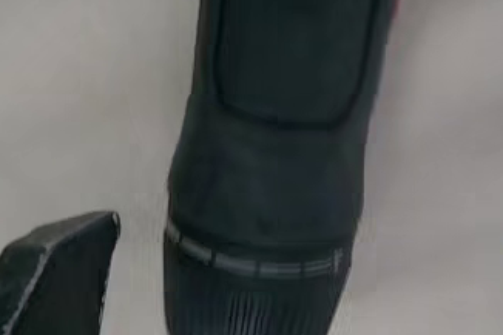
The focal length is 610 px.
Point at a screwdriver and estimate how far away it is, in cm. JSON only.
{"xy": [286, 93], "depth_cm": 10.4}
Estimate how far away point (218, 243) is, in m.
0.112
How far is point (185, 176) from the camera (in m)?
0.114
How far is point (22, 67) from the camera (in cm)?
13.7
